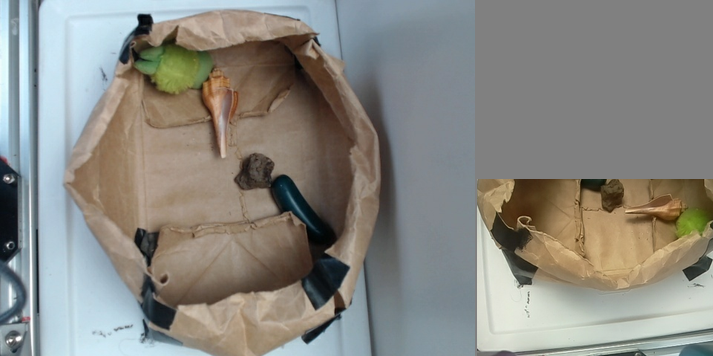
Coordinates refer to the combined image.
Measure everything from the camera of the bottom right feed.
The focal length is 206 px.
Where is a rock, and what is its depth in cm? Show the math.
Position in the image: (612, 194)
Endpoints: (612, 179), (612, 210)
Apparent size = 210 - 179 = 31 px
Real size ≈ 4.0 cm
Depth = focal length × real size / apparent size = 206 × 4.0 / 31 = 26.6 cm
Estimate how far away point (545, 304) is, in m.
0.286
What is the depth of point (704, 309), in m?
0.278
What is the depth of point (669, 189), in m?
0.284
